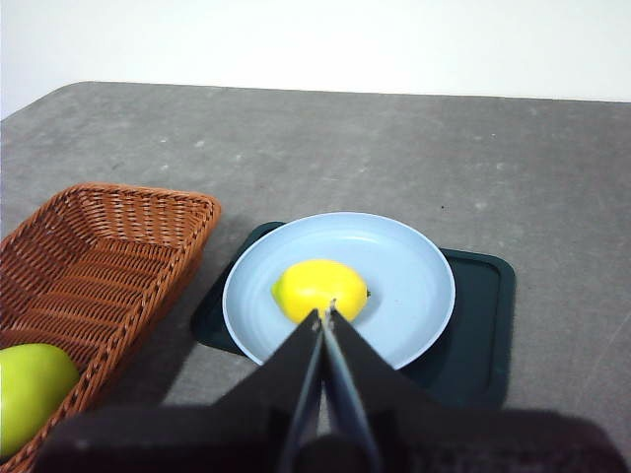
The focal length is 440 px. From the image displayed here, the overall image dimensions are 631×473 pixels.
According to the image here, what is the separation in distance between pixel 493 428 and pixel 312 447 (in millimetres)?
41

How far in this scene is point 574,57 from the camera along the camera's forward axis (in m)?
0.604

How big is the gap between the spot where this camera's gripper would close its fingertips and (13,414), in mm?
255

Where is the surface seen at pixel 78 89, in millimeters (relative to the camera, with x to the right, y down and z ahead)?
(-486, -291, 888)

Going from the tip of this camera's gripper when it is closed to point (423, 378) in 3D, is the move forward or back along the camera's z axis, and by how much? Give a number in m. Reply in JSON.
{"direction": "forward", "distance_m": 0.211}

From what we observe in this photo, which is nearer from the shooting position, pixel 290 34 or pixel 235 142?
pixel 235 142

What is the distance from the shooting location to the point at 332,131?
0.648m

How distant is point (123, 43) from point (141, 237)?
0.529m

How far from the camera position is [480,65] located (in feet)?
2.136

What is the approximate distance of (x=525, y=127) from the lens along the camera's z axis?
598 mm

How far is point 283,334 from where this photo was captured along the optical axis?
0.370 m

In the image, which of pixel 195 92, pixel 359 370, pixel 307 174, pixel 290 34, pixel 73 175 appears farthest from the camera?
pixel 195 92

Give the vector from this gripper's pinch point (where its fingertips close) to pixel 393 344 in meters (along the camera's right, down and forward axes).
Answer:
(0.055, 0.057, 0.229)

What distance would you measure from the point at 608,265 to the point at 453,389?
0.199m

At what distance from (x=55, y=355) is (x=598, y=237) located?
0.472 meters

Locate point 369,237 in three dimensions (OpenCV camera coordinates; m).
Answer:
(0.045, 0.003, 0.438)

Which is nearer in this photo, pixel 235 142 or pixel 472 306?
pixel 472 306

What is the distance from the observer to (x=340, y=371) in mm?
96

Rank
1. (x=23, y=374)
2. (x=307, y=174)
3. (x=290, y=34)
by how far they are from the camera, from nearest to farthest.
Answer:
1. (x=23, y=374)
2. (x=307, y=174)
3. (x=290, y=34)

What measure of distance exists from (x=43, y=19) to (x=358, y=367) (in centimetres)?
102.1

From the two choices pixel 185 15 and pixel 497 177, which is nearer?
pixel 497 177

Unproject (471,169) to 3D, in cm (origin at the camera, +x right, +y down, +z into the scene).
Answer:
(17.9, -7.9, 53.7)

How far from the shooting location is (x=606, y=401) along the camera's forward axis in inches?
12.24

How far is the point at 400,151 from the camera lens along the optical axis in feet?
1.929

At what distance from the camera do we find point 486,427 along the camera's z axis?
0.055 meters

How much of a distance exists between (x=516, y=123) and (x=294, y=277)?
0.427 metres

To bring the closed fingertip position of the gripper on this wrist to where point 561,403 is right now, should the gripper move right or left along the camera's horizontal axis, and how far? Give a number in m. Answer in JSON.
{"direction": "right", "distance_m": 0.166}
